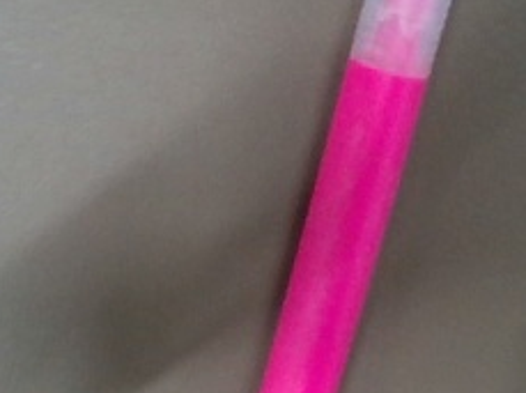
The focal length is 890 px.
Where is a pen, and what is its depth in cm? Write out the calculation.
Pixel: (350, 270)
Endpoints: (315, 177), (395, 199)
Apparent span = √((395 − 315)² + (199 − 177)²) = 83 px
Actual span ≈ 1.6 cm
Depth = focal length × actual span / apparent span = 890 × 1.6 / 83 = 17.2 cm
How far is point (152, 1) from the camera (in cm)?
16.8
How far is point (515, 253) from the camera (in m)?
0.19
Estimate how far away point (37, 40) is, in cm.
17.0
